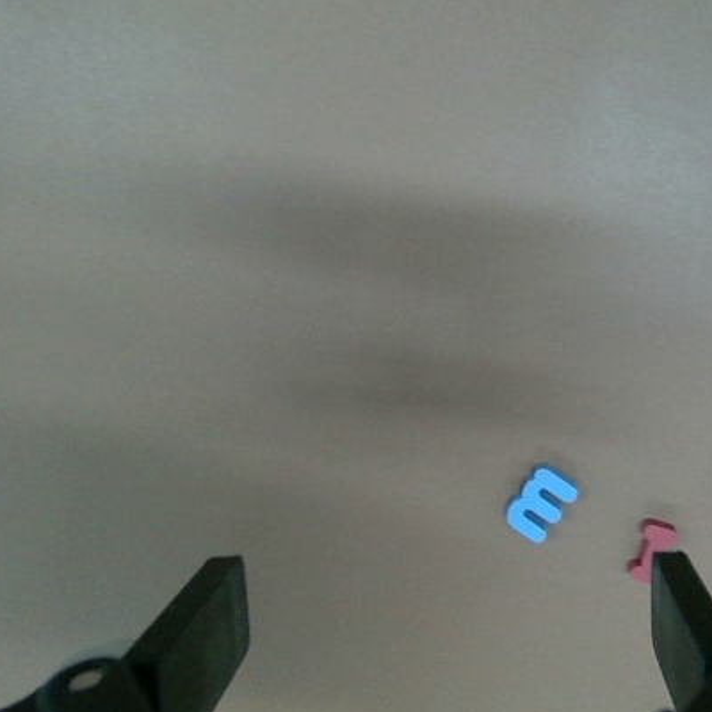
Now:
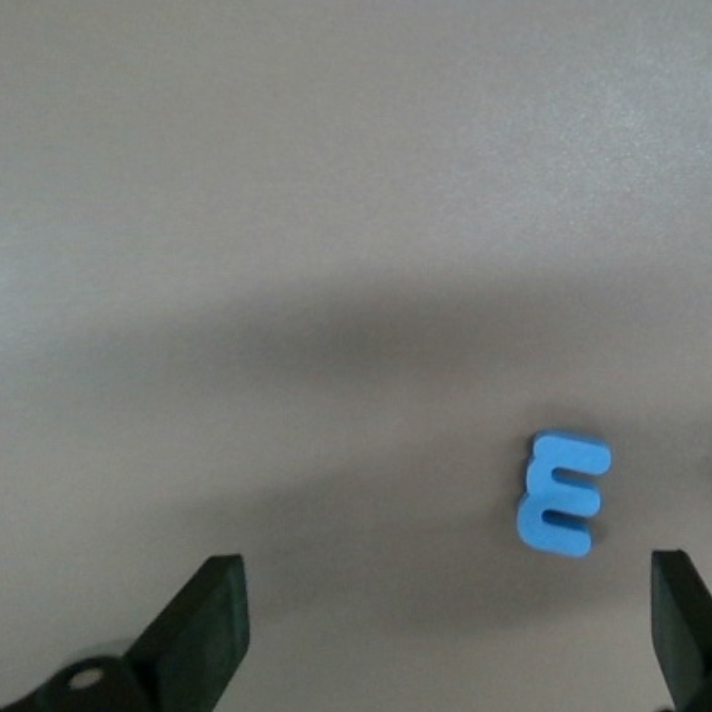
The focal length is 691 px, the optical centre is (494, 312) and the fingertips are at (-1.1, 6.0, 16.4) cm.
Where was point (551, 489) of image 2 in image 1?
[535, 499]
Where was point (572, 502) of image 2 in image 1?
[544, 511]
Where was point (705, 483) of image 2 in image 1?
[624, 531]
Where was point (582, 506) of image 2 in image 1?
[549, 515]
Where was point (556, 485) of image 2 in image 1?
[539, 498]
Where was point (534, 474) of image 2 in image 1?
[530, 487]
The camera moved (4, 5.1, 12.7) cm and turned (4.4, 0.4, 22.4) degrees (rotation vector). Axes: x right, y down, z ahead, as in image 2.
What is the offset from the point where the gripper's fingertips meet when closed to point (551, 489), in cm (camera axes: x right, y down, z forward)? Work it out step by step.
Same point in image 1: (535, 499)
Lens distortion: small
With the camera's turn undone = (535, 499) rotated by (-4.4, -0.4, -22.4) degrees = (611, 526)
Parallax in x = 611 - 551 = 60 px
Pixels from centre = 611 - 494 = 117 px
Depth = (focal length × move right - pixels from centre × move ahead) / parallax = (691 × 4 - 117 × 12.7) / 60 = (2764 - 1485.9) / 60 = 1278.1 / 60 = 21.3 cm
Right of the camera = (x - centre x) × depth / focal length = (551 - 494) × 21.3 / 691 = 1.8 cm
Down from the camera = (y - centre y) × depth / focal length = (489 - 312) × 21.3 / 691 = 5.5 cm
Offset = (right, down, depth) - fingertips = (1.8, 5.5, 21.3) - (-1.1, 6.0, 16.4) = (2.9, -0.5, 4.9) cm
If I closed now, would that point be between the fingertips? no
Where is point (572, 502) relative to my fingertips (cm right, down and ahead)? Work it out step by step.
Same point in image 1: (544, 511)
Lens distortion: small
With the camera's turn undone = (544, 511) rotated by (-4.4, -0.4, -22.4) degrees = (625, 534)
Parallax in x = 625 - 572 = 53 px
Pixels from centre = 625 - 494 = 131 px
Depth = (focal length × move right - pixels from centre × move ahead) / parallax = (691 × 4 - 131 × 12.7) / 53 = (2764 - 1663.7) / 53 = 1100.3 / 53 = 20.8 cm
Right of the camera = (x - centre x) × depth / focal length = (572 - 494) × 20.8 / 691 = 2.3 cm
Down from the camera = (y - centre y) × depth / focal length = (502 - 312) × 20.8 / 691 = 5.7 cm
Offset = (right, down, depth) - fingertips = (2.3, 5.7, 20.8) - (-1.1, 6.0, 16.4) = (3.4, -0.3, 4.4) cm
If I closed now, would that point be between the fingertips? no
